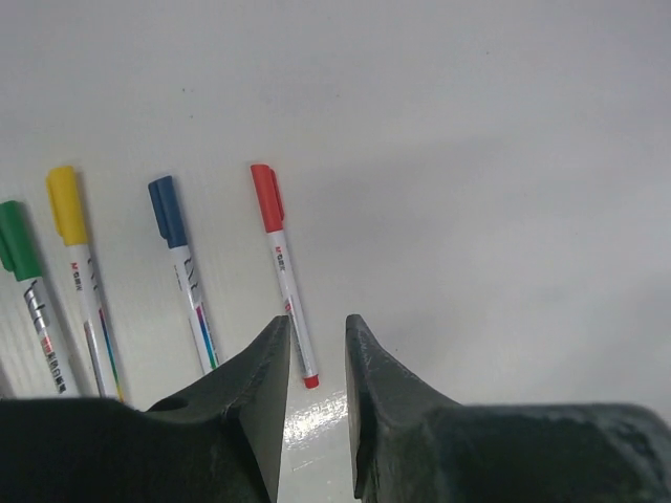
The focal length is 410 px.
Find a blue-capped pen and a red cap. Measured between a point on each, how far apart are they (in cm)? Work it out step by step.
Blue-capped pen: at (161, 189), depth ~ 22.5 cm
Red cap: at (264, 177), depth ~ 24.7 cm
Gap in the image plane ~ 5.4 cm
Depth gap = 24.7 - 22.5 = 2.2 cm
Straight-line distance = sqrt(gap in the image plane**2 + depth gap**2) = sqrt(5.4**2 + 2.2**2) = 5.8 cm
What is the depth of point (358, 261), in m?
0.272
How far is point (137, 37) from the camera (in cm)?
23.3
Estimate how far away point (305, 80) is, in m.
0.265
